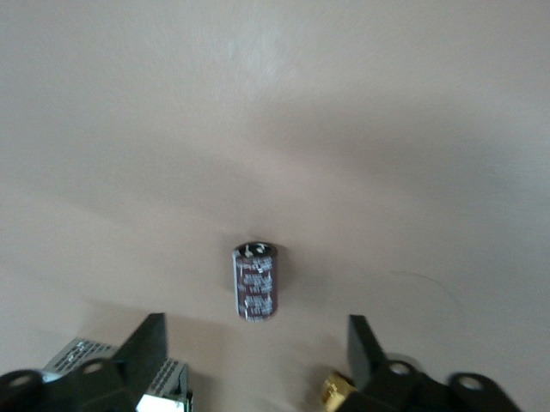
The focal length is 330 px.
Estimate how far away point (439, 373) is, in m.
0.25
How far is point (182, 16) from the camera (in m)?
0.20
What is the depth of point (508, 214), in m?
0.21
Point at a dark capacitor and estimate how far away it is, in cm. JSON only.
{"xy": [255, 281], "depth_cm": 22.0}
